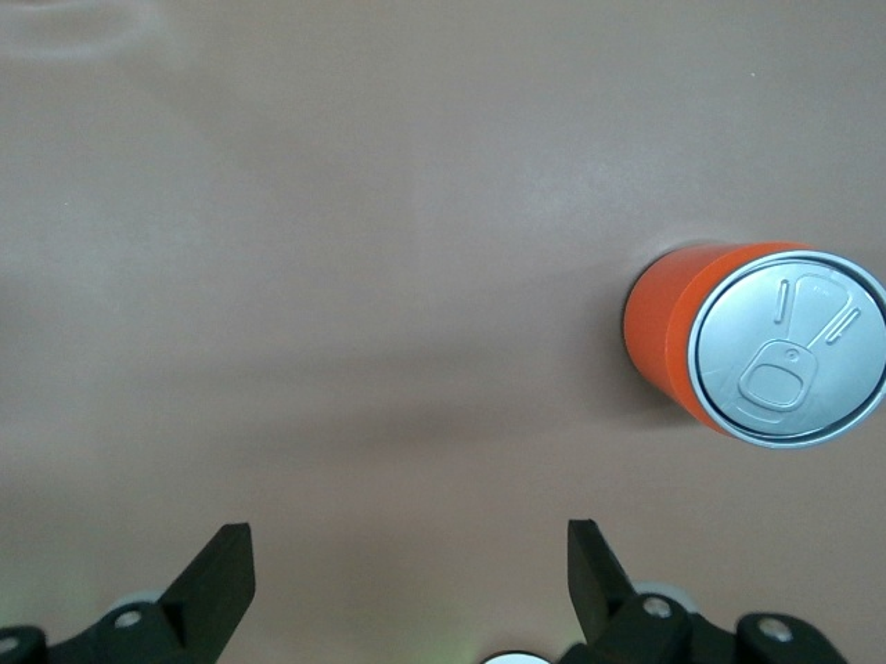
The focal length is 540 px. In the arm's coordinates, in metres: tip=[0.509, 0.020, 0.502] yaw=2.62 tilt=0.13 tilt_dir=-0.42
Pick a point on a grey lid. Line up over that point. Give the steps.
Grey lid: at (755, 346)
Where the gripper would land: (487, 329)
Error right in the picture ≈ 0.231 m
Error up in the picture ≈ 0.009 m (as if seen from straight overhead; perspective puts the point's pixel below the landing spot)
Picture right, in the arm's axes = (cos(yaw), sin(yaw)) = (cos(2.62), sin(2.62)) = (-0.867, 0.498)
Picture up, in the arm's axes = (-sin(yaw), cos(yaw)) = (-0.498, -0.867)
Move = error right × picture right + error up × picture up = 0.231 × (-0.867, 0.498) + 0.009 × (-0.498, -0.867) = (-0.205, 0.107) m
Target = tip + move = (0.509, 0.020) + (-0.205, 0.107) = (0.304, 0.127) m
Length of the move = √((-0.205)² + 0.107²) = 0.231 m
Lined up before the move (within 0.02 m)? 0.231 ≥ 0.02, so no
